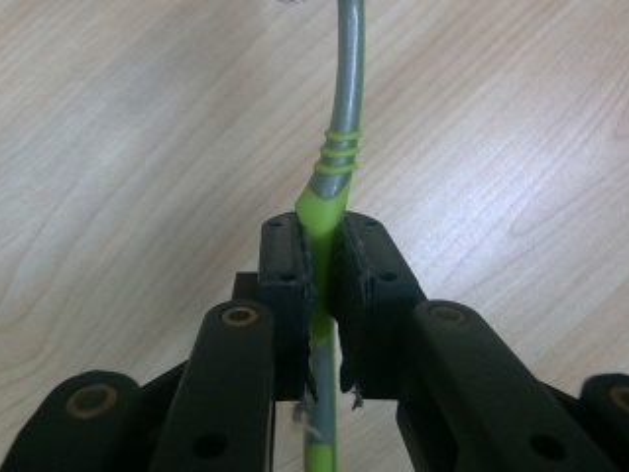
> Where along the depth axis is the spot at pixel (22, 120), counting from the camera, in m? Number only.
0.154
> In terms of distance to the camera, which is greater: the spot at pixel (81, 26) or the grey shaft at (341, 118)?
spot at pixel (81, 26)
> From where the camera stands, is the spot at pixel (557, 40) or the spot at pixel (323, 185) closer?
spot at pixel (323, 185)
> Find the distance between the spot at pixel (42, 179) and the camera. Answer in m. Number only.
0.156
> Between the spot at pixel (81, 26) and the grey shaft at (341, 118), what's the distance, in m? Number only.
0.127
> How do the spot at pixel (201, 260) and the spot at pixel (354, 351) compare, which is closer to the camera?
spot at pixel (354, 351)
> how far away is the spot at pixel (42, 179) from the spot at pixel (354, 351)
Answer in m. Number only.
0.141
